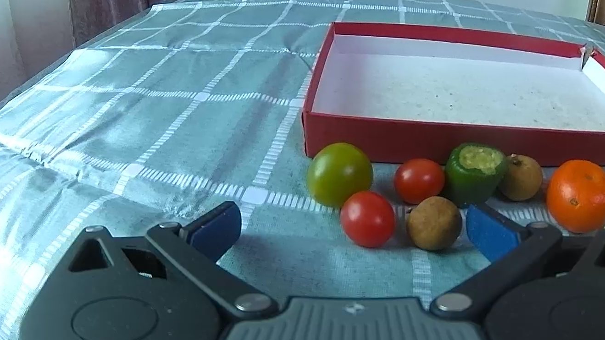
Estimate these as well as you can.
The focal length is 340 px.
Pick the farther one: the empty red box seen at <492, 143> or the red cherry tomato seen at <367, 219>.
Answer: the empty red box
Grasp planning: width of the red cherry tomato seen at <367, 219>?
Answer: 2.7 centimeters
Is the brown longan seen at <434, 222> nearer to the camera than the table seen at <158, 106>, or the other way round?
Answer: the brown longan
